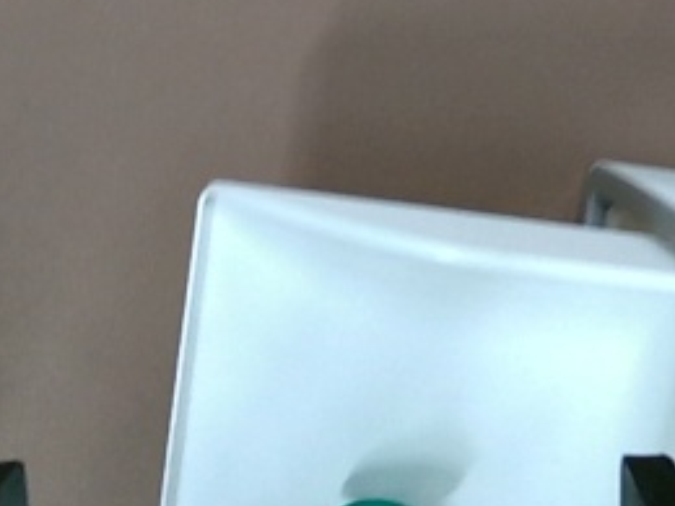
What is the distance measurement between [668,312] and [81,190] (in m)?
0.23

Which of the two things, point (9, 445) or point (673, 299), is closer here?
point (673, 299)

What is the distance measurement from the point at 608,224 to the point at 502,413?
0.09m

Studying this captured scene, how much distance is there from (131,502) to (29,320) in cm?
9.1

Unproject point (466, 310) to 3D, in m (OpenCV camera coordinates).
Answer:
(0.044, 0.019, 0.348)

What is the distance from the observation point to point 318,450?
1.181 feet

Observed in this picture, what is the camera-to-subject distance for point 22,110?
398mm

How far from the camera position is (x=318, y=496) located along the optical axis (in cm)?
36.5

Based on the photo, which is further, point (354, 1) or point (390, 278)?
point (354, 1)

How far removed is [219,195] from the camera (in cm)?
32.1

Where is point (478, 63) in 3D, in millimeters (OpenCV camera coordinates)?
(58, -77, 401)

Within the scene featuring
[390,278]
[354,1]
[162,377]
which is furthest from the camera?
[162,377]

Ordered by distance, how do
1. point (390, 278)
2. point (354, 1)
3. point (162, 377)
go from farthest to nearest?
point (162, 377), point (354, 1), point (390, 278)

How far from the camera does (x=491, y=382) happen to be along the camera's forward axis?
35.5 centimetres

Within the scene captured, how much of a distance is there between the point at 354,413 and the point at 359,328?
0.03 m

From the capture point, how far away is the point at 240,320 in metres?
0.34

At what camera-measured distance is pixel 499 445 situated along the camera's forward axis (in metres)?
0.36

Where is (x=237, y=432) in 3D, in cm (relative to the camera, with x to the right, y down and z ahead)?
(-3.4, 6.0, 35.7)

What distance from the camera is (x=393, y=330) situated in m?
0.35

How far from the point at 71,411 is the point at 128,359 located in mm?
33

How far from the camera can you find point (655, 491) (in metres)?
0.14

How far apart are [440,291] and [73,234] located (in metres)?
0.16
